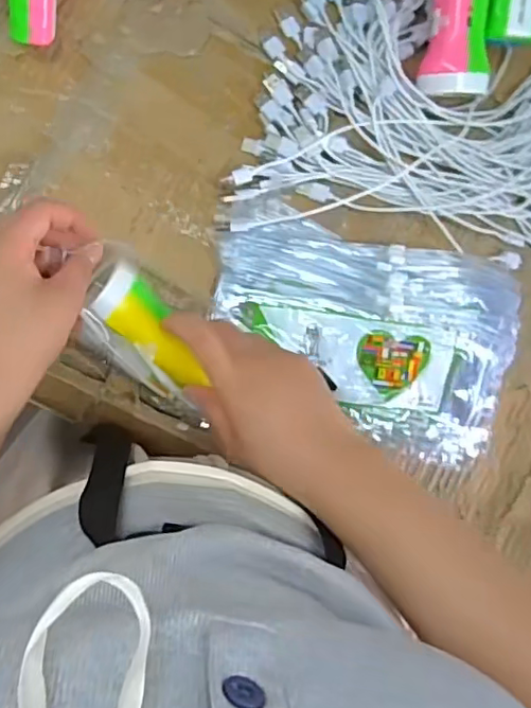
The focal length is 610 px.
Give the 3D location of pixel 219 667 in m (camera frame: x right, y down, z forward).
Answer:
(-0.015, 0.093, 0.197)

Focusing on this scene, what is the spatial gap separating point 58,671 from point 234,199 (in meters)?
0.369

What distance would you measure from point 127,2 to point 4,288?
29.3 centimetres

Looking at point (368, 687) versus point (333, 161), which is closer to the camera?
point (368, 687)

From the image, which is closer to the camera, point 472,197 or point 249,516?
point 249,516

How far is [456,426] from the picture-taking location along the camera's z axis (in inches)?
21.77

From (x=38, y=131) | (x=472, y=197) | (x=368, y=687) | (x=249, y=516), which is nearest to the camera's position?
(x=368, y=687)

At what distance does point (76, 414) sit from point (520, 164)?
1.358 ft

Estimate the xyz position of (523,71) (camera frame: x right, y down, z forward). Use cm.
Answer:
(22.0, -24.6, 53.8)

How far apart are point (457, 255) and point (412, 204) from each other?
2.18 inches

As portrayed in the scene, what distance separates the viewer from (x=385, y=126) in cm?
49.8

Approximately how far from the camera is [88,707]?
0.589 feet

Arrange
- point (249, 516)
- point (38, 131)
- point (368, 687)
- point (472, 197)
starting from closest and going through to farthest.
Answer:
1. point (368, 687)
2. point (249, 516)
3. point (38, 131)
4. point (472, 197)

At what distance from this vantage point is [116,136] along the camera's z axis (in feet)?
1.542

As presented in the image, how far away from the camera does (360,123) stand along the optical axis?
19.22 inches

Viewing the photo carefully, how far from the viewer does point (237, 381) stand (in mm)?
383

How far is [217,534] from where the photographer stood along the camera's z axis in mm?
302

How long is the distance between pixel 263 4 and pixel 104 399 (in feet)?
1.139

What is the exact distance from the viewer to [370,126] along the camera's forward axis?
0.488 m

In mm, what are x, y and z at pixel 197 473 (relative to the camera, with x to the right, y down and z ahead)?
(-43, 71, 381)

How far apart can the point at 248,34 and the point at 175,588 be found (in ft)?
1.386

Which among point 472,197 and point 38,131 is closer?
point 38,131

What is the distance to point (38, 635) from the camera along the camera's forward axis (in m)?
0.187
